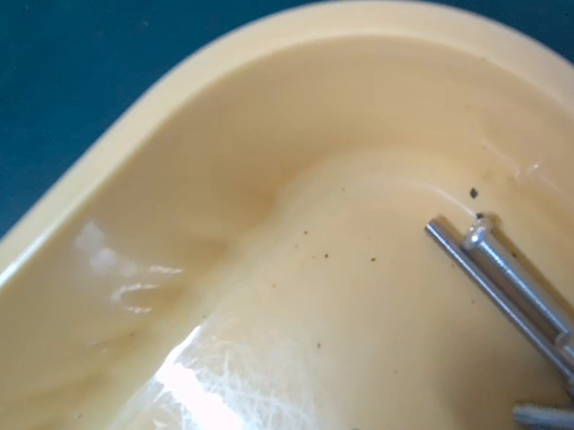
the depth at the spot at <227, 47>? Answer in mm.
It's 81 mm away.
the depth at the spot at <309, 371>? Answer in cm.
Approximately 13.8 cm.
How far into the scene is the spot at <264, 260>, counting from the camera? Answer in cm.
Close to 14.2 cm.
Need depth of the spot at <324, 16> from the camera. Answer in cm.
I'd say 8.0 cm.
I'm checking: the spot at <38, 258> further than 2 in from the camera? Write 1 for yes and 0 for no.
1
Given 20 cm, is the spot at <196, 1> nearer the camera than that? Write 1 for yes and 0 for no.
1
